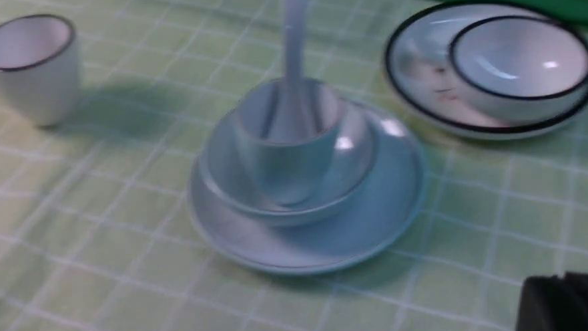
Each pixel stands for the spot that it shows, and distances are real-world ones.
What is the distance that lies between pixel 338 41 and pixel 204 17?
14.7cm

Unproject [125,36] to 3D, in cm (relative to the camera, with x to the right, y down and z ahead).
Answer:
(-17.0, -13.1, 63.0)

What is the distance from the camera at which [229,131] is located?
462 mm

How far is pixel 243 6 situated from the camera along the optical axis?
65.2cm

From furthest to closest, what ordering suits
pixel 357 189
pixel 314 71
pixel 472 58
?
pixel 314 71 > pixel 472 58 > pixel 357 189

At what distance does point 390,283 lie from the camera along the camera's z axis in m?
0.419

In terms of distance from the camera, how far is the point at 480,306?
401mm

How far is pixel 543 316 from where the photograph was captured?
0.088m

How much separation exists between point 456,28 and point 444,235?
23.8 centimetres

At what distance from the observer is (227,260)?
44.2 cm

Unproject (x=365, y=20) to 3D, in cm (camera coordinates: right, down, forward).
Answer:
(7.4, -15.0, 62.0)

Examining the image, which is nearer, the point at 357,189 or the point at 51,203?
the point at 357,189

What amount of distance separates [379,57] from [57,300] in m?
0.347

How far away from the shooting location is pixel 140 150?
0.522 m

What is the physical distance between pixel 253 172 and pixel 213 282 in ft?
0.270

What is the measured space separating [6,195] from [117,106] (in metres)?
0.120

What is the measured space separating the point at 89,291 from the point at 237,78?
23.8 centimetres

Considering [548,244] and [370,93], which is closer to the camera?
[548,244]

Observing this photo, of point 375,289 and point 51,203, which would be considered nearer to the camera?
point 375,289

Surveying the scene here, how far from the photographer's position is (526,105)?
44.8cm

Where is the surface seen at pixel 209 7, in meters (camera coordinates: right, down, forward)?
(-0.090, -0.169, 0.654)

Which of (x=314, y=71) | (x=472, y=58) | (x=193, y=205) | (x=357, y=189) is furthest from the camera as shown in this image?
(x=314, y=71)

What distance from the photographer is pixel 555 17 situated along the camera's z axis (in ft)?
1.902
